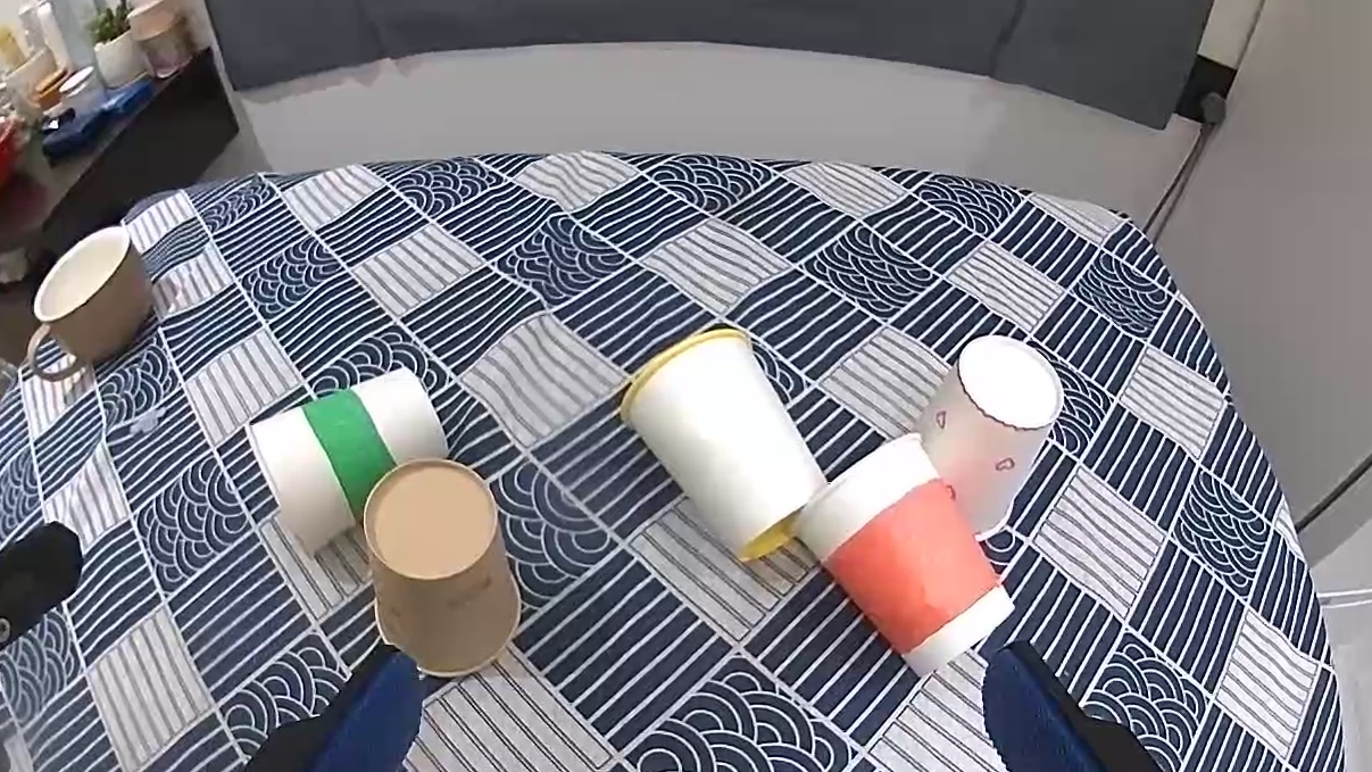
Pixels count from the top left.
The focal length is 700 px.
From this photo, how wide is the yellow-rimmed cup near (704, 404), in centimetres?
5.9cm
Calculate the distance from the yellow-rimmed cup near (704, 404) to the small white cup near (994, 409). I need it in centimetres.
12.7cm
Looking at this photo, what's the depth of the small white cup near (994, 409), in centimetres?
27.8cm
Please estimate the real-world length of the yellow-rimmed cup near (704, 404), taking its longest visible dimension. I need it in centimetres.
9.5cm
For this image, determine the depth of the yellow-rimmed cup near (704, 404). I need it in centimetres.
30.7cm
